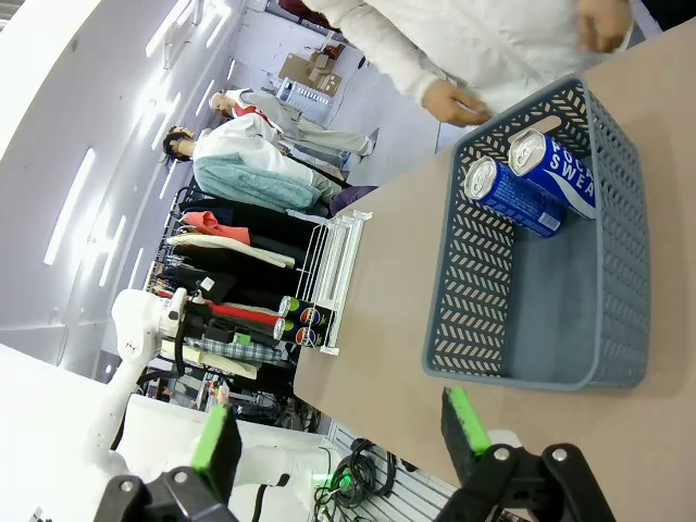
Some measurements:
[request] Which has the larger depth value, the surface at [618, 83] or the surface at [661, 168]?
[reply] surface at [618, 83]
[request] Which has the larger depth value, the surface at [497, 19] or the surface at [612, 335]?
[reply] surface at [497, 19]
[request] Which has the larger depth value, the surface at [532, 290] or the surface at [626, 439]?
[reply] surface at [532, 290]
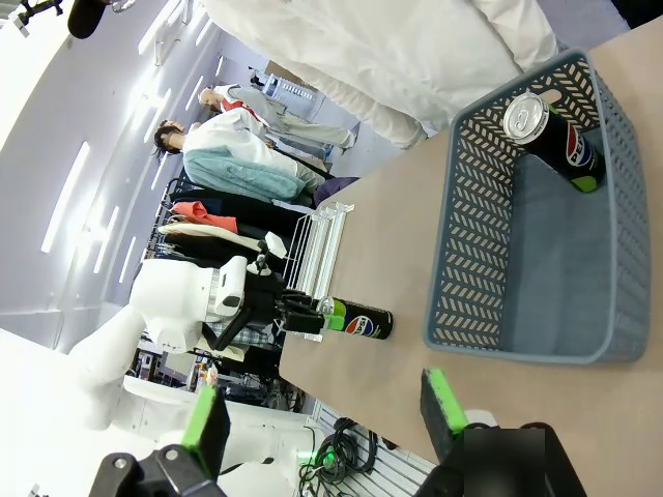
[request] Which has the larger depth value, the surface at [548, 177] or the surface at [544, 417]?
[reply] surface at [548, 177]
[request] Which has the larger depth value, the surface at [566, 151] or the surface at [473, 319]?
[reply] surface at [473, 319]
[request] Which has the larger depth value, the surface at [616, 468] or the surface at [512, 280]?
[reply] surface at [512, 280]
